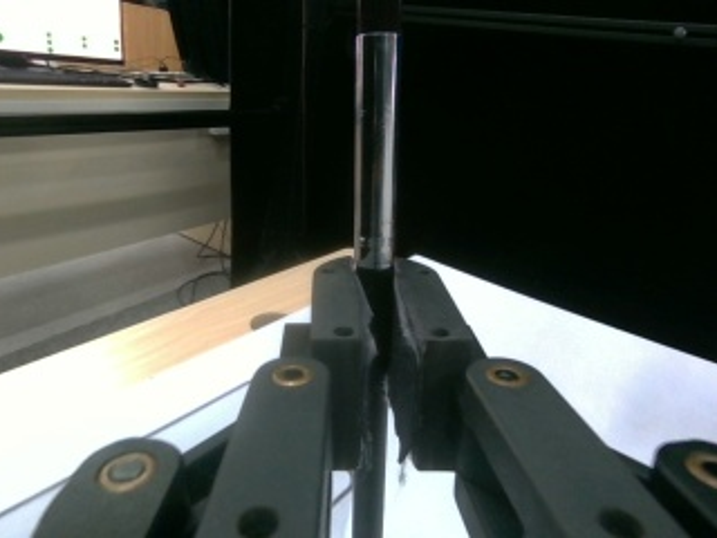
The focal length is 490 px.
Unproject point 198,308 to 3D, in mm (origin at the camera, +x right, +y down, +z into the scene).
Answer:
(-167, 41, 496)

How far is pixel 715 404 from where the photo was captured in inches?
16.91

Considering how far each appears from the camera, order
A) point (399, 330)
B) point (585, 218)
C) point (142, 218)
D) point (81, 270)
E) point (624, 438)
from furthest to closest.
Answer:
point (81, 270)
point (142, 218)
point (585, 218)
point (624, 438)
point (399, 330)

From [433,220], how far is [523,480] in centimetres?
133.1

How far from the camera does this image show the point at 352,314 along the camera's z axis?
84 mm

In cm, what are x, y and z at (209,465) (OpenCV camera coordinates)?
(-2.0, 2.6, 6.4)

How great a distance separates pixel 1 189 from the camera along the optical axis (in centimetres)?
119.8

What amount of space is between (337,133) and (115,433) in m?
1.277

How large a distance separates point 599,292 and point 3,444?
3.730 ft

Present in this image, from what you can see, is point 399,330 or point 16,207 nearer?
point 399,330

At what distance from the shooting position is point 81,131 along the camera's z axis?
93.5 centimetres

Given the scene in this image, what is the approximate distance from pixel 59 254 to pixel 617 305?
1497mm

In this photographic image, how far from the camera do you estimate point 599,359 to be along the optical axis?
47.1 cm

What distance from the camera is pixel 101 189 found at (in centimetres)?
143.0

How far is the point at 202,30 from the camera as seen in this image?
1.898 meters

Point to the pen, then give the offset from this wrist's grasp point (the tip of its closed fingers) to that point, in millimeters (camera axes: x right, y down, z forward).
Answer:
(377,151), offset (2, -30, -21)

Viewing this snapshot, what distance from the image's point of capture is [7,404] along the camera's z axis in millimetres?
333

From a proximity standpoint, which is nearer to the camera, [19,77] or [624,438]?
[624,438]
